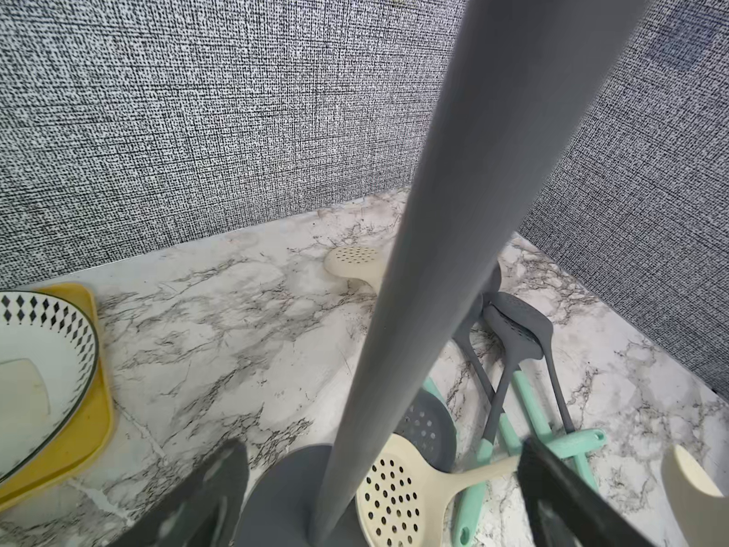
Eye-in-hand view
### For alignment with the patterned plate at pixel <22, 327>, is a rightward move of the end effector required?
Nope

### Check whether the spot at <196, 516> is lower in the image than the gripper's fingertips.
Yep

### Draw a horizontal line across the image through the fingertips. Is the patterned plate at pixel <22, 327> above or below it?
Above

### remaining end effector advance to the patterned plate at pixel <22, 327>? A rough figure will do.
Approx. 20 cm

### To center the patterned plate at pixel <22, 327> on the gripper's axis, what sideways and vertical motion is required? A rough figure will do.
Left 36 cm and down 10 cm

